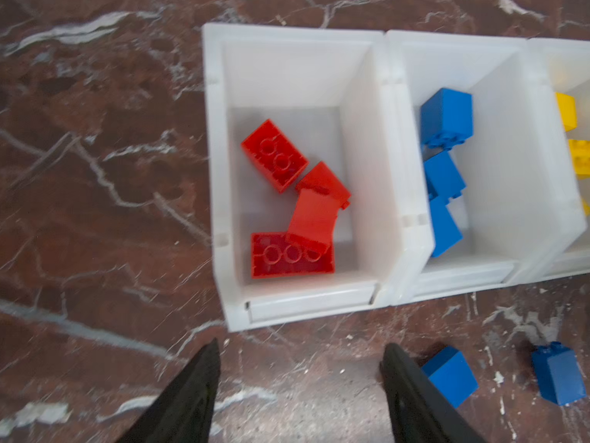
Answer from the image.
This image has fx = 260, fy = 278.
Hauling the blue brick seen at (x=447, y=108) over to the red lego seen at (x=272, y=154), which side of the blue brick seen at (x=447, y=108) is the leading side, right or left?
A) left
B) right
A
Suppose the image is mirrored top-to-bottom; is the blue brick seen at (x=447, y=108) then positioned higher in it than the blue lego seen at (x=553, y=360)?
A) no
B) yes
A
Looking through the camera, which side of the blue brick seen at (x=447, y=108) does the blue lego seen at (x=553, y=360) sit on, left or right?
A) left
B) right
B
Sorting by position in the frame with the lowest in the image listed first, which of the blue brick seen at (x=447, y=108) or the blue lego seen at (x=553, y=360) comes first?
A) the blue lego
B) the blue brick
A
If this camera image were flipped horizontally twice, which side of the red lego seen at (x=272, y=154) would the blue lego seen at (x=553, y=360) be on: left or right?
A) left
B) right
B
